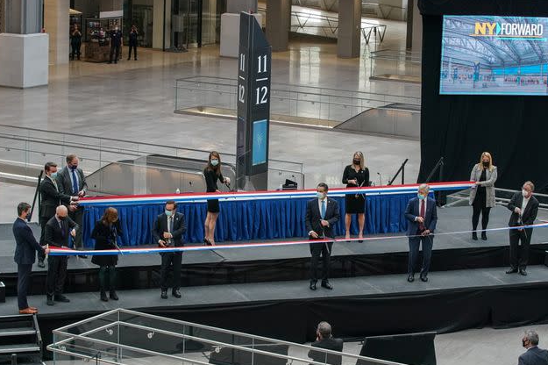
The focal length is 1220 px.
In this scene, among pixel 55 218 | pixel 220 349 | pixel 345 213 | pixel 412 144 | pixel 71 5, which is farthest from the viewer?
pixel 71 5

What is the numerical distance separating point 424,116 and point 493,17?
2.33 m

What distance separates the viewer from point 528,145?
2439 cm

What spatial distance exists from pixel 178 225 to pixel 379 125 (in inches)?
637

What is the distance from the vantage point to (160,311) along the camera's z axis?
1693 cm

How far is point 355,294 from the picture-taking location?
17.8 m

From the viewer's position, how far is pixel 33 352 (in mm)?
15918

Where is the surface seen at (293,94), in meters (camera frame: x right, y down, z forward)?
(0.57, -2.59, 35.81)

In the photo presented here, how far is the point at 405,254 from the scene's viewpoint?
1898 centimetres

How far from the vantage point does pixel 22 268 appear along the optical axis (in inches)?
629

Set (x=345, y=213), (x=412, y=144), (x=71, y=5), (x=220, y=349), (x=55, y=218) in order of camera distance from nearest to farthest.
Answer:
(x=220, y=349), (x=55, y=218), (x=345, y=213), (x=412, y=144), (x=71, y=5)

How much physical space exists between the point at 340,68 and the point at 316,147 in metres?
15.5

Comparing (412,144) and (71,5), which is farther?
(71,5)

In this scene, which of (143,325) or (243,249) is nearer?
(143,325)

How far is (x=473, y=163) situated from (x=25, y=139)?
30.9 ft

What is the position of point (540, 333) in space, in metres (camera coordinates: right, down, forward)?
(4.01, 2.27, 18.24)

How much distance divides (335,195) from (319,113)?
1542 cm

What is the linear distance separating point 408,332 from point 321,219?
2.23 meters

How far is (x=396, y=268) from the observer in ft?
62.3

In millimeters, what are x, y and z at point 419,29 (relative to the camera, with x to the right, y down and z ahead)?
(5813, -6112, 48443)

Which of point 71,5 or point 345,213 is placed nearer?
point 345,213

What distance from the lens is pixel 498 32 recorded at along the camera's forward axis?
2380 cm

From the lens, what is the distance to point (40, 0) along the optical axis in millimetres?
38099
